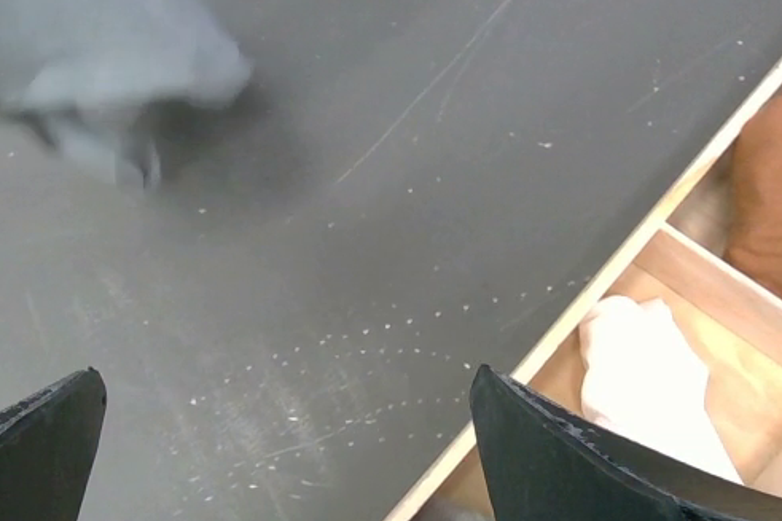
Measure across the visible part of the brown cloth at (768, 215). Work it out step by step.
Real span ≈ 8.1 cm
Opposite edges: (768, 102), (768, 289)
Span in the image = 289 - 102 = 187 px
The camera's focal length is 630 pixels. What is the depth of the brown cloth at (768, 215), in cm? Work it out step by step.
Distance = focal length · real span / span in the image = 630 · 8.1 / 187 = 27.3 cm
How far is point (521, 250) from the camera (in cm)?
33.0
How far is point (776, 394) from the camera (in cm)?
28.9
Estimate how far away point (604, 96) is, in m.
0.34
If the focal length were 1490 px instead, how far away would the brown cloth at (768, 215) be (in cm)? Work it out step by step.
Distance = focal length · real span / span in the image = 1490 · 8.1 / 187 = 64.5 cm
